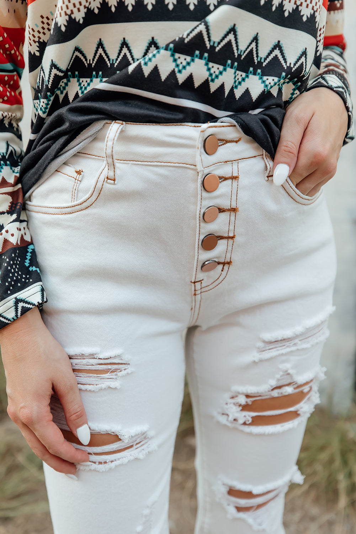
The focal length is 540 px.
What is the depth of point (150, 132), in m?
0.546
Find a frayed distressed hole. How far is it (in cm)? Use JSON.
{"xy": [271, 404], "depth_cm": 68.4}
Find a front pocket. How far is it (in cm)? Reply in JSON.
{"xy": [69, 187], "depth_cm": 56.7}
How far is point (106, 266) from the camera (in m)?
0.573
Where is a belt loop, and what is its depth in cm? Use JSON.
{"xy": [110, 150], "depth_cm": 54.3}
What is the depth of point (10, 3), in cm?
57.3
